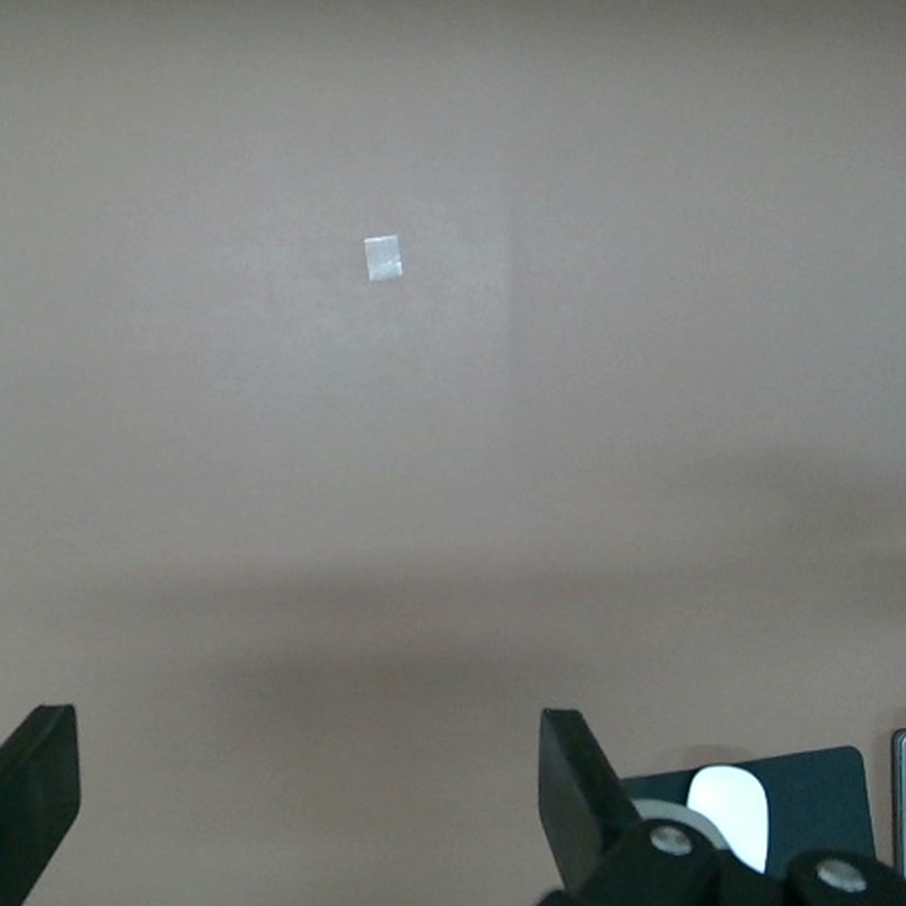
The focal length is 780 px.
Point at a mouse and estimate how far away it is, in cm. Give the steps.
Pixel: (729, 816)
Edges: (700, 770), (768, 839)
Span in pixels = √((768 - 700)² + (839 - 770)²) = 97 px
Actual span ≈ 7.2 cm
Distance = focal length × actual span / span in pixels = 780 × 7.2 / 97 = 57.9 cm
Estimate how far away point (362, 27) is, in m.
0.56
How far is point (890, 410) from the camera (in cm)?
56.6
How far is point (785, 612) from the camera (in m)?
0.57
